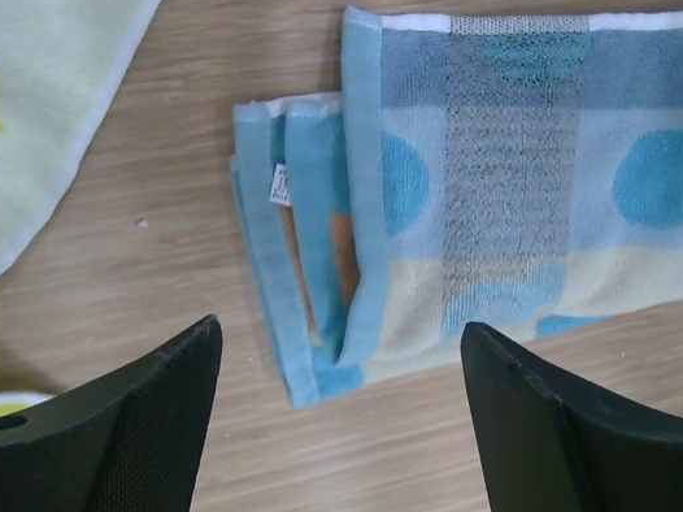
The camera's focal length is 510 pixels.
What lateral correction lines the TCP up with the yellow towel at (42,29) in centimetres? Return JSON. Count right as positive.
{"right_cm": -10.3}
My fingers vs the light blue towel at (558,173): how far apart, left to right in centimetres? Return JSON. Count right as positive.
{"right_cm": 9.1}
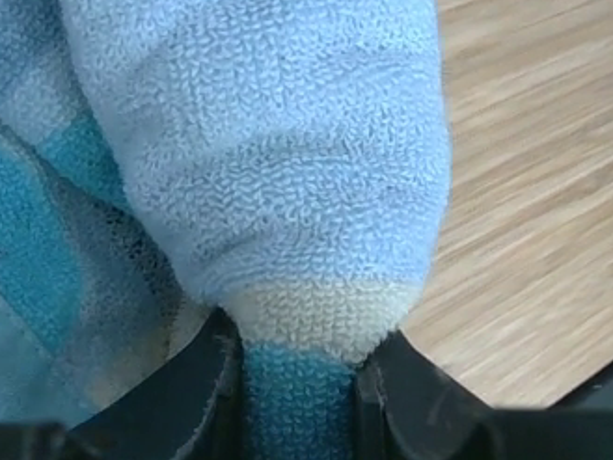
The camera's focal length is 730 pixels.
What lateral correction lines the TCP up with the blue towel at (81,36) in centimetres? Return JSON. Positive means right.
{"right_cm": -3.3}
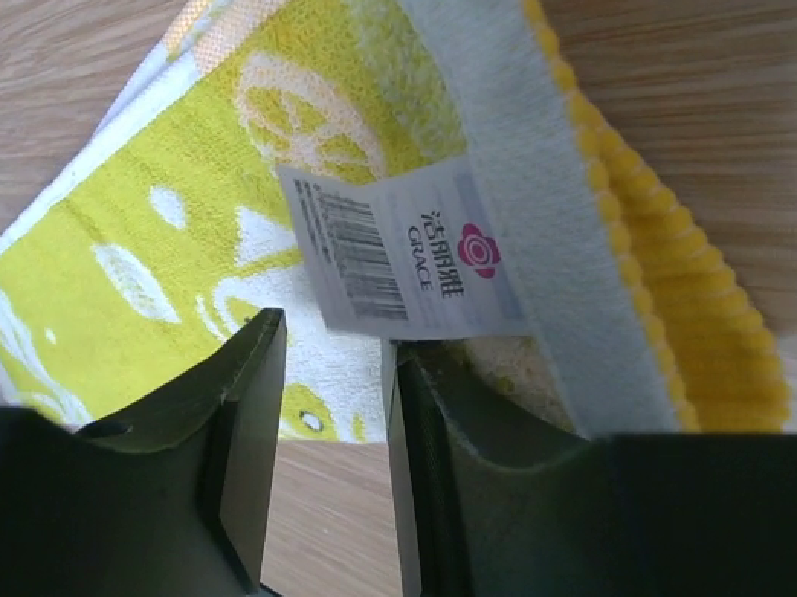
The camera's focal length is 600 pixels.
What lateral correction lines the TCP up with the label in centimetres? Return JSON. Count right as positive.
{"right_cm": 1.5}
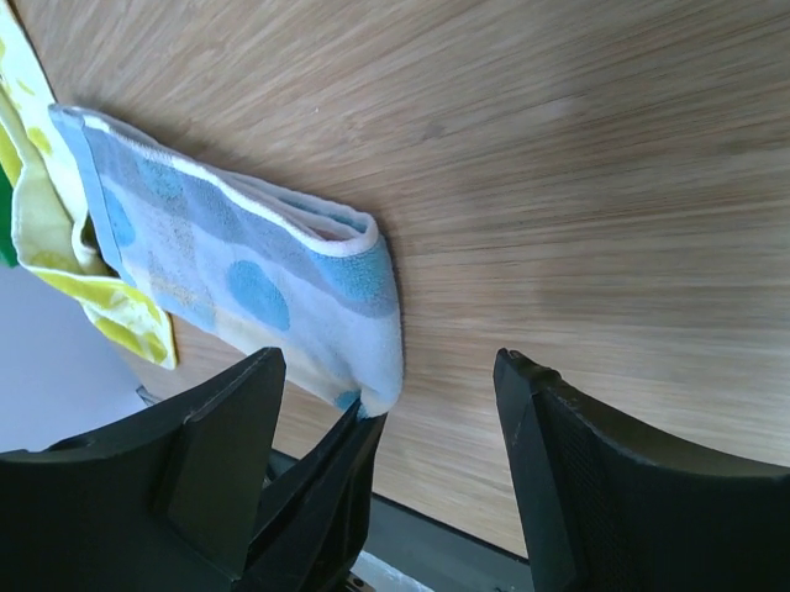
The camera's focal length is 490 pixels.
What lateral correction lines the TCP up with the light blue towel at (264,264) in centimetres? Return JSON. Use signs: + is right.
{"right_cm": -6.2}
